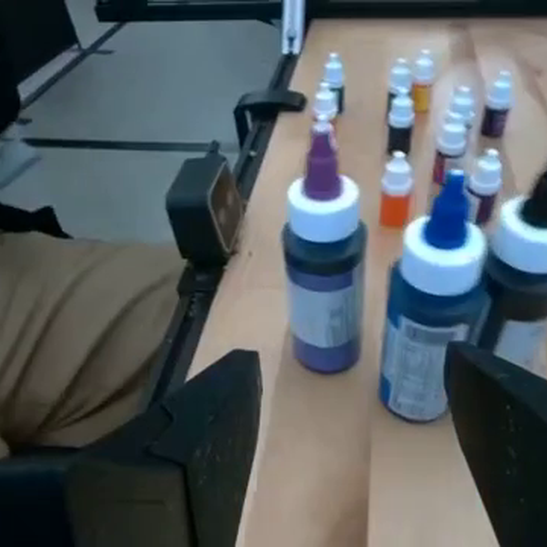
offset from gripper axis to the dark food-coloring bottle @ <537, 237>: right: 6.6 cm, then up: 1.0 cm
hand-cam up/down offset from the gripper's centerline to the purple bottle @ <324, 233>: up: 0.6 cm
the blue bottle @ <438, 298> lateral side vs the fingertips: right
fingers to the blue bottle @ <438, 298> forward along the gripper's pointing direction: 6.0 cm
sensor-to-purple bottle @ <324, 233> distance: 18.5 cm
